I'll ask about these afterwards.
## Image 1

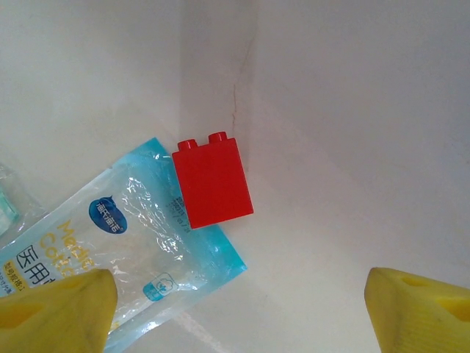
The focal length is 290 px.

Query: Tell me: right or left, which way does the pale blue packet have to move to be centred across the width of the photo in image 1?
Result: right
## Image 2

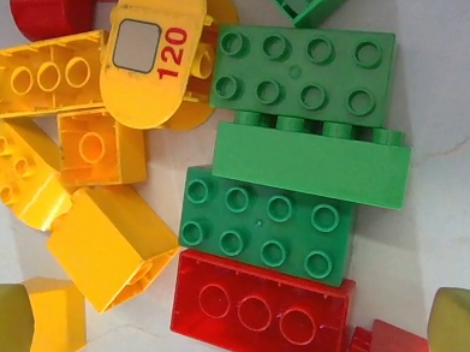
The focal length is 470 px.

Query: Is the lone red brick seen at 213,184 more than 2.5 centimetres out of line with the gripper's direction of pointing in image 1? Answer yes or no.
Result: no
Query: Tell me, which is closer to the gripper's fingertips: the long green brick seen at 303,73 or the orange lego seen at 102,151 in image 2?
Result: the long green brick
